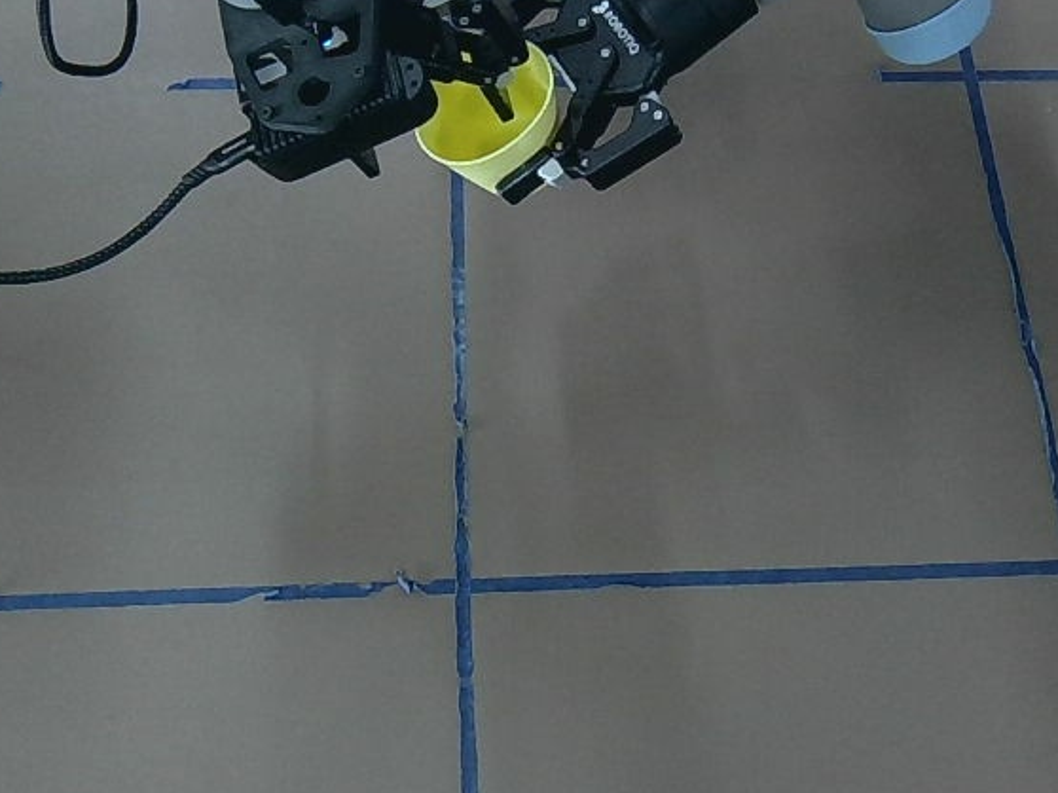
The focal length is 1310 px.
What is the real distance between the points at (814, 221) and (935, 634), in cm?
31.4
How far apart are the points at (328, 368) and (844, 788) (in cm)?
42.9
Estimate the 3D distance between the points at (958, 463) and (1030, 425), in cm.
6.0
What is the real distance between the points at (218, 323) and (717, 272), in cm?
35.2
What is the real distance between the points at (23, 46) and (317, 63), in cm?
53.4
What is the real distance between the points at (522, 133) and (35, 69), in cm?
45.2
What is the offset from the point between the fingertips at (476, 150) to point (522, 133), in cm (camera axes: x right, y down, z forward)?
2.8, -0.3, -3.2
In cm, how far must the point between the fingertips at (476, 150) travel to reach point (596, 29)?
9.8
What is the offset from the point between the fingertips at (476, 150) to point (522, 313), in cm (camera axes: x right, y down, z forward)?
2.3, 8.4, 14.5
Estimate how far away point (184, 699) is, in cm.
79.6
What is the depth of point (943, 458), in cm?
88.4
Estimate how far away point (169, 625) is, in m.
0.814
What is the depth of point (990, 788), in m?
0.796
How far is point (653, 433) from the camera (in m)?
0.885
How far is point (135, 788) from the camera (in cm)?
77.7
